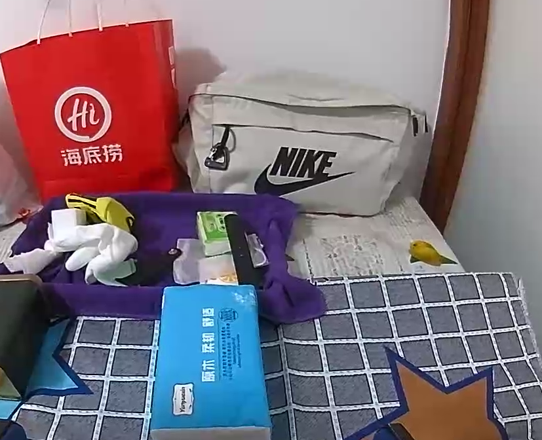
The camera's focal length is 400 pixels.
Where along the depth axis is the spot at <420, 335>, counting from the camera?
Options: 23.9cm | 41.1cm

41.1cm

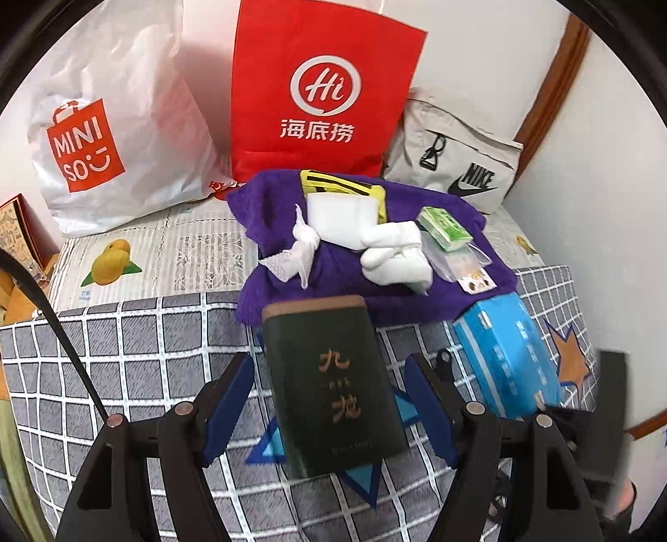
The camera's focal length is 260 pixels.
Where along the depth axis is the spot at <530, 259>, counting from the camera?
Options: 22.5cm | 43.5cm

43.5cm

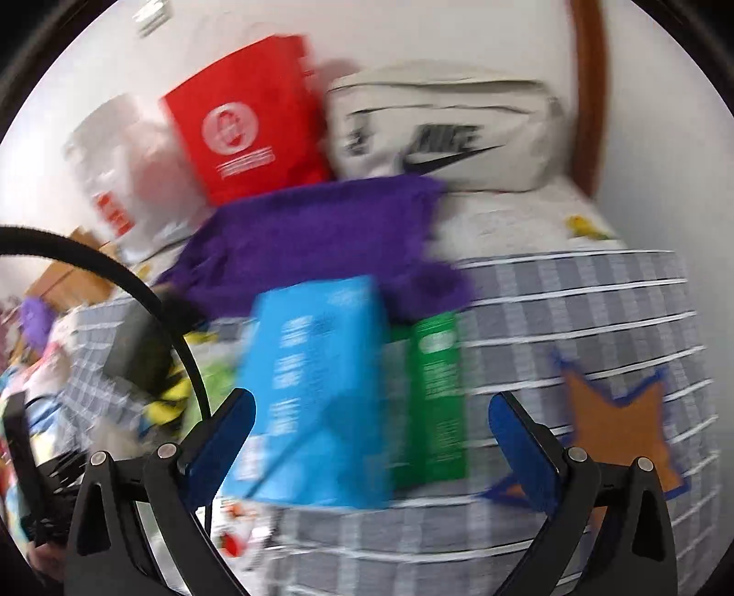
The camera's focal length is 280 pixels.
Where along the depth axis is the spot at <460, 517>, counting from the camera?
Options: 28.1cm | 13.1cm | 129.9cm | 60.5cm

13.1cm

